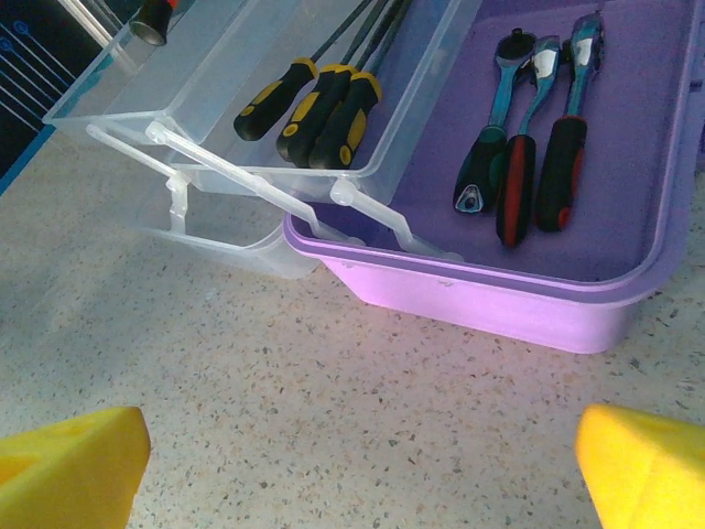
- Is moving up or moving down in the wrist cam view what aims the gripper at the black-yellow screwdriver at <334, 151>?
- Up.
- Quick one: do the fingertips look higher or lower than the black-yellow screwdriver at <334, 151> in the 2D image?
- Lower.
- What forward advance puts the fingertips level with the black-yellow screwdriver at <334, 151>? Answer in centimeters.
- 11.9 centimeters.
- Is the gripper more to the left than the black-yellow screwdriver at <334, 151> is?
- No.
